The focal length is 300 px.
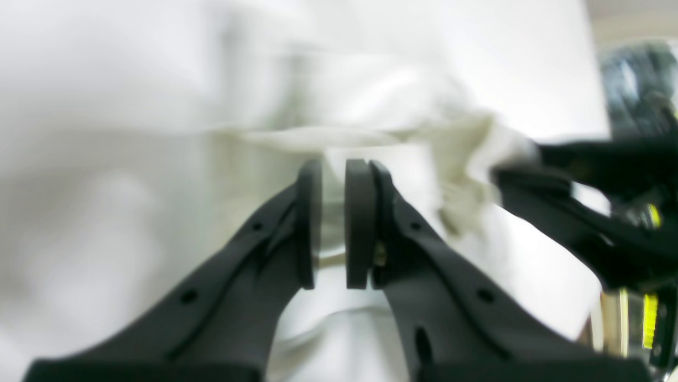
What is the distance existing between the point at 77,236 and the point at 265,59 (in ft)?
0.392

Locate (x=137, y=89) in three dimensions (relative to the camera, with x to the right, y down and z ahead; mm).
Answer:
(-88, -44, 132)

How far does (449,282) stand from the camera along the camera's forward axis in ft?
0.211

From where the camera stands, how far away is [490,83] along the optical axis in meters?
0.306

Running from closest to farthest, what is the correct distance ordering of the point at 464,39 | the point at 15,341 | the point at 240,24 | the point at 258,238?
1. the point at 258,238
2. the point at 15,341
3. the point at 240,24
4. the point at 464,39

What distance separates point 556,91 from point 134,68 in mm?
485

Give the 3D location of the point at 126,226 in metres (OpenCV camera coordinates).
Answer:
(-0.089, 0.015, 0.126)

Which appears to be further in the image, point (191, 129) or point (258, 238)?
point (191, 129)

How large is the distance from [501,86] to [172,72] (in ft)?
1.025

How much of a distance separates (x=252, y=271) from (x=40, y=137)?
0.108m

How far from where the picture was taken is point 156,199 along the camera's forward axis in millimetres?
133

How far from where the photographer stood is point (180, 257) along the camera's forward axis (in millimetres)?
137

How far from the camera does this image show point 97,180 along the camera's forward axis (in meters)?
0.122

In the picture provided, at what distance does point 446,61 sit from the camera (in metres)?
0.260

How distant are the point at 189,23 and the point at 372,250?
138 mm

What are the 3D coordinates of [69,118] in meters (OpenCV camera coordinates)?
(-0.106, -0.028, 0.118)

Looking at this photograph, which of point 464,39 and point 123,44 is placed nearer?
point 123,44

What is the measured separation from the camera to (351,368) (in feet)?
0.608

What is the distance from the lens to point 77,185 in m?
0.118

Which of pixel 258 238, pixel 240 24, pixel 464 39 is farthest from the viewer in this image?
pixel 464 39

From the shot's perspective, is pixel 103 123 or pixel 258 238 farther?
pixel 103 123

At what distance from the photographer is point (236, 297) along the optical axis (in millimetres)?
63

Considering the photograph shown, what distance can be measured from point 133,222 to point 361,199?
0.332 feet
